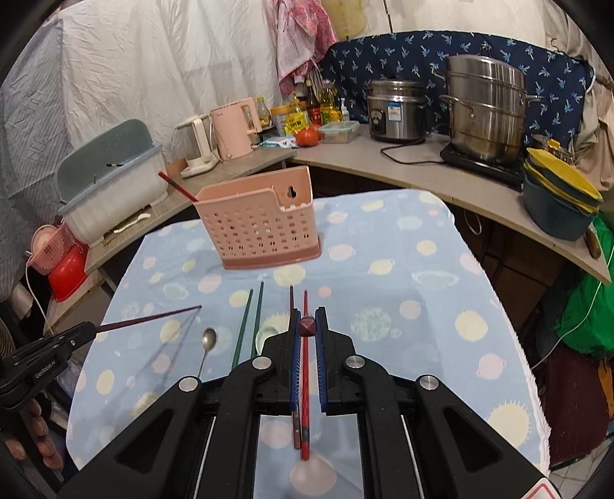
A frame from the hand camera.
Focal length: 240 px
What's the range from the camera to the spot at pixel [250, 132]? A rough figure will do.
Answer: I'd estimate 0.84 metres.
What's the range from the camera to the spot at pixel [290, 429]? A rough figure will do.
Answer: I'd estimate 0.21 metres.
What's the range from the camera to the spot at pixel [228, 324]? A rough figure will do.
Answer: I'd estimate 0.34 metres.
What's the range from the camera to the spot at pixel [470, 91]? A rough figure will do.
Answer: I'd estimate 0.41 metres.
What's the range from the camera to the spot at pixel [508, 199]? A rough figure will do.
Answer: I'd estimate 0.44 metres.
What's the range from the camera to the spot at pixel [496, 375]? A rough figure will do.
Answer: I'd estimate 0.19 metres.
